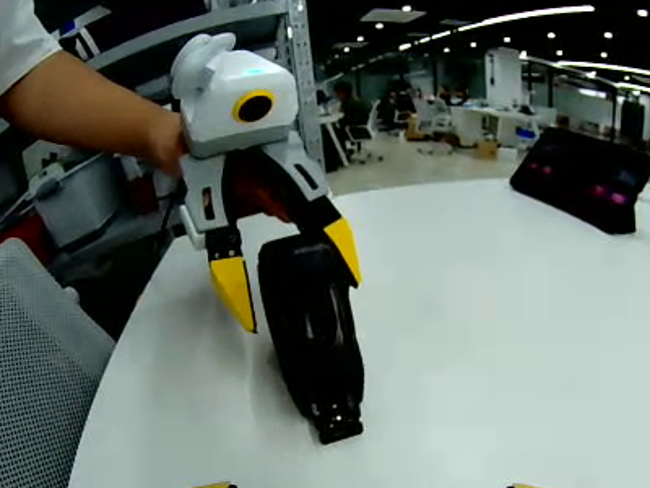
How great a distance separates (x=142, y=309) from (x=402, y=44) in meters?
5.690

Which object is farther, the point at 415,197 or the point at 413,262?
the point at 415,197

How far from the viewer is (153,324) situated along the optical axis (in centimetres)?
30.1

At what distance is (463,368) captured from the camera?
7.33 inches

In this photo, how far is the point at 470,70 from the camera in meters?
4.683

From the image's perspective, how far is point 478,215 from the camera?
16.28 inches

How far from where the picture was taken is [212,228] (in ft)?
0.730

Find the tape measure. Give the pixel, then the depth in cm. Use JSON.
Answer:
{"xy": [314, 331], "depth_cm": 16.0}

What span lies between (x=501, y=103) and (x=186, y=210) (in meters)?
5.188

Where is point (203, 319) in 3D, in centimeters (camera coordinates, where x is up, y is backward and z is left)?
(-6.4, -29.2, 11.1)

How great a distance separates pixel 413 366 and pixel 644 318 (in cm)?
21.4

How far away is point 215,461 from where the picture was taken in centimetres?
15.1

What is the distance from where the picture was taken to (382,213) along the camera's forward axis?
0.450 m

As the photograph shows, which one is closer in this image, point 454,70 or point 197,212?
point 197,212

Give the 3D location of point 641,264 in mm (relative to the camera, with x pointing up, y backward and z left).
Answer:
(0, -266, -350)

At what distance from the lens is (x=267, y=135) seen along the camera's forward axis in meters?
0.232

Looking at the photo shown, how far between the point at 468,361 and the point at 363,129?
4154 mm

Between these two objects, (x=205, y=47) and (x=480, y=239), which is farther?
(x=480, y=239)
